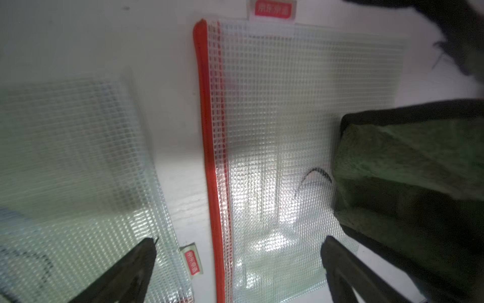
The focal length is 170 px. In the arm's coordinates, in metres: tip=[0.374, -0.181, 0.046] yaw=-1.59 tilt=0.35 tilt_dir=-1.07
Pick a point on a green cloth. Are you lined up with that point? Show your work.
Green cloth: pixel (405, 170)
Spot straight below the gripper: (224, 205)
Gap right in the image ≈ 0.090 m
Gap up in the image ≈ 0.039 m
Image right, in the arm's axes = (cos(yaw), sin(yaw)) = (cos(-1.59), sin(-1.59)) = (-0.019, -1.000)
Image up, in the arm's axes = (-sin(yaw), cos(yaw)) = (1.000, -0.019)
Move = gap right × image right + gap up × image up = 0.090 × (-0.019, -1.000) + 0.039 × (1.000, -0.019) = (0.037, -0.091) m
New position = tip + move = (0.374, -0.181) + (0.037, -0.091) = (0.411, -0.272) m
Length of the move = √(0.037² + (-0.091)²) = 0.098 m
Lined up (within 0.02 m)? 0.098 ≥ 0.02, so no
